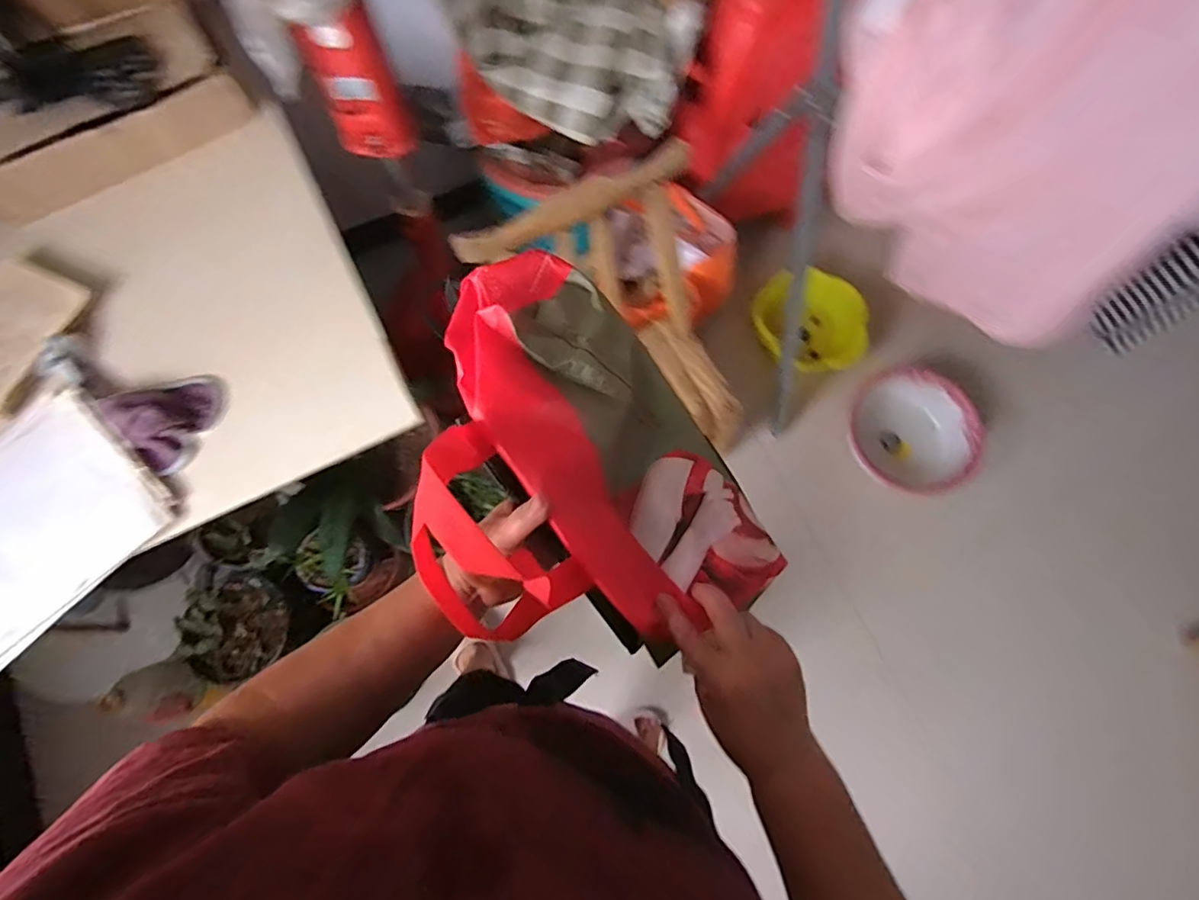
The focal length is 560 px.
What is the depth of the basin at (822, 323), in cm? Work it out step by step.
Endpoints: (751, 319), (869, 319)
True size ≈ 29.6 cm
Size in pixels = 869 - 751 = 118 px
Depth = focal length × true size / size in pixels = 560 × 29.6 / 118 = 140.5 cm
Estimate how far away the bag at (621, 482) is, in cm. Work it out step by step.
Endpoints: (448, 326), (673, 656)
True size ≈ 30.7 cm
Size in pixels = √((673 - 448)² + (656 - 326)²) = 399 px
Depth = focal length × true size / size in pixels = 560 × 30.7 / 399 = 43.1 cm
